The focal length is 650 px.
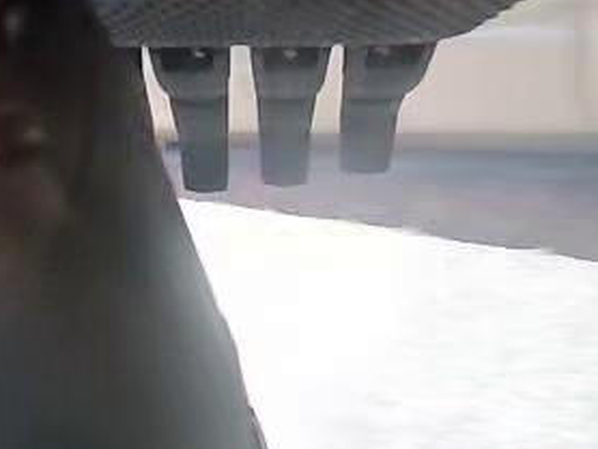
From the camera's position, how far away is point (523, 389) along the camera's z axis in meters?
0.616

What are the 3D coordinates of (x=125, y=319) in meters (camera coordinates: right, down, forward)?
(-0.017, 0.009, 0.063)

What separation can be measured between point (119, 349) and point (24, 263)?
1.3 centimetres

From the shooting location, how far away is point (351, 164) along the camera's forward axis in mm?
154

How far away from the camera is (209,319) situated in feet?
0.249

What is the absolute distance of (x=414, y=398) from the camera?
657 millimetres

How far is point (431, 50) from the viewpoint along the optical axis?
0.372 ft

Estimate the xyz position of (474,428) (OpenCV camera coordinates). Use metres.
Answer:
(0.153, 0.182, 0.601)

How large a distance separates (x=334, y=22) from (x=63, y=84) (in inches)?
1.42

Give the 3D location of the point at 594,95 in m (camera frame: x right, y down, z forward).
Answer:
(0.307, -0.136, 0.725)

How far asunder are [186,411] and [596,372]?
0.605 meters

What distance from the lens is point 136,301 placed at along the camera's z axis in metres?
0.064

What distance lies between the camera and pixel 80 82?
58mm

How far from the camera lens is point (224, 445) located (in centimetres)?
7.8

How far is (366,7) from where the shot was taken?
7.5cm
